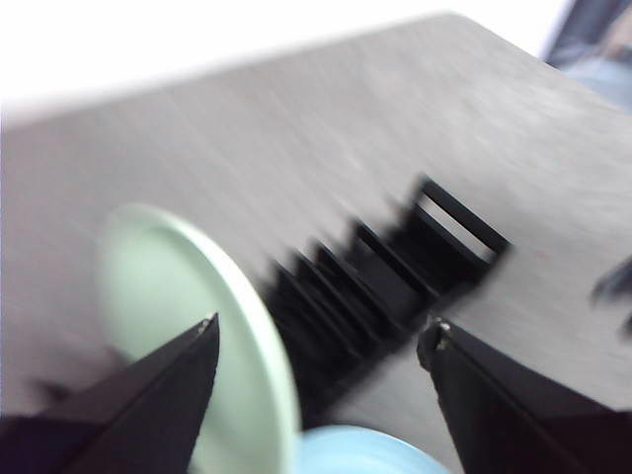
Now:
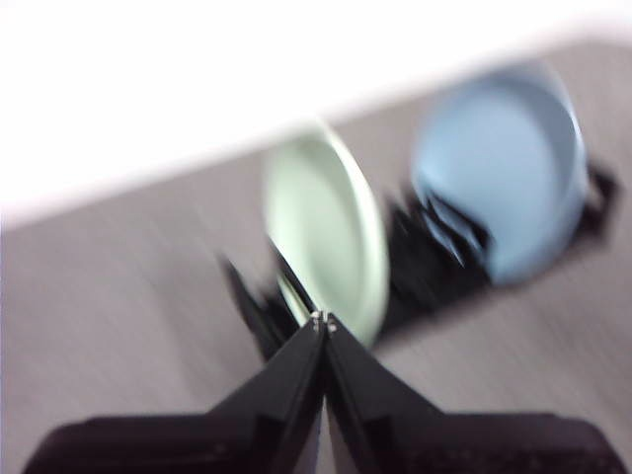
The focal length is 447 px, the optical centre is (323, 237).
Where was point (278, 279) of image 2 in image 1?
hidden
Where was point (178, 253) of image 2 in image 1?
out of view
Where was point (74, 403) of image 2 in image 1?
out of view
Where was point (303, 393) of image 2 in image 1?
on the gripper
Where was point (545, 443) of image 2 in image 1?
on the gripper
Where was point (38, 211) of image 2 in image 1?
out of view
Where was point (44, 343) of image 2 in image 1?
out of view
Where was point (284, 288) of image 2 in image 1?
hidden
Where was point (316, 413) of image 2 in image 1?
on the gripper
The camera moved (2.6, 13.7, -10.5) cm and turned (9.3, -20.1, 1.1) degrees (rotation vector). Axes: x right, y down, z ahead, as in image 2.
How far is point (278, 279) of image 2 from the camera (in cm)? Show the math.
Same point in image 1: hidden, so can't triangulate
Depth ≈ 47.5 cm
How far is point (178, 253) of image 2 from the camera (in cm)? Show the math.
Same point in image 1: out of view, so can't triangulate
Depth ≈ 57.8 cm
